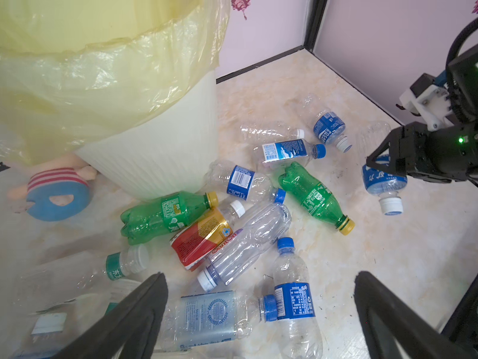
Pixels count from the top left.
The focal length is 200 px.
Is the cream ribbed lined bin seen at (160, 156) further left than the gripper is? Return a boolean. true
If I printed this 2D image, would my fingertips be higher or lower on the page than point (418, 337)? higher
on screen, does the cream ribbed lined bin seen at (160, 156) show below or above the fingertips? above
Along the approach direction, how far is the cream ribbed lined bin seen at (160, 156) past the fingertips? approx. 0.195 m
